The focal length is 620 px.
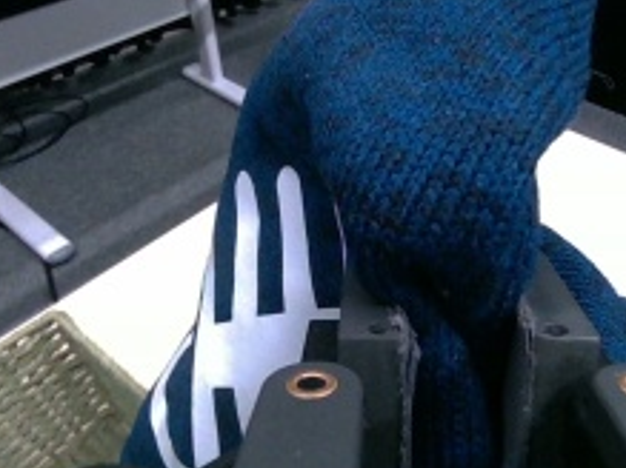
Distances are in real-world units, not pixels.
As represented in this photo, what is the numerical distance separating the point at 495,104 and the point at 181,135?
1.93 m

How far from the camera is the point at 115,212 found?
169.3 centimetres

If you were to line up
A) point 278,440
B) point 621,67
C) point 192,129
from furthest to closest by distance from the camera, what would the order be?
point 192,129, point 621,67, point 278,440

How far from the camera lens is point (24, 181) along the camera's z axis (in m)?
1.82

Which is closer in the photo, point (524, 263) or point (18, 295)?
point (524, 263)

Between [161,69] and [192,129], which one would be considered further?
[161,69]

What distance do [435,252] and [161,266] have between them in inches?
20.11

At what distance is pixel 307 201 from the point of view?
138 millimetres

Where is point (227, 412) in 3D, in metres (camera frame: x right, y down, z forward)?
(-0.019, 0.040, 0.139)

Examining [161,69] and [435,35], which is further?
[161,69]

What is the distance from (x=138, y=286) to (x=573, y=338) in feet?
1.68

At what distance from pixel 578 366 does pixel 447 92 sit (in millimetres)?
40

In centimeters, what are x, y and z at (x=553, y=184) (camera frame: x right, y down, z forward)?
(25.0, -5.2, 62.1)

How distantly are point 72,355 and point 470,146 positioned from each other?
374mm

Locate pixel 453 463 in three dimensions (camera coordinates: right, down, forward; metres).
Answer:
(0.019, 0.032, 0.083)

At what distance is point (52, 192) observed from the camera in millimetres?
1779

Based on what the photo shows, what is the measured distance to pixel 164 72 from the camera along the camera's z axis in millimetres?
2238

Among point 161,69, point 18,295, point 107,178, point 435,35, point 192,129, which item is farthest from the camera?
point 161,69

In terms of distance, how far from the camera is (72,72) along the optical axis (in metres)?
2.24

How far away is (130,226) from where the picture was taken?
5.416 ft

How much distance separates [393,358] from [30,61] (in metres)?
1.89

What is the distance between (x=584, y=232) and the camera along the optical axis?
0.57 metres

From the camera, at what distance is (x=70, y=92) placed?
216.7 cm
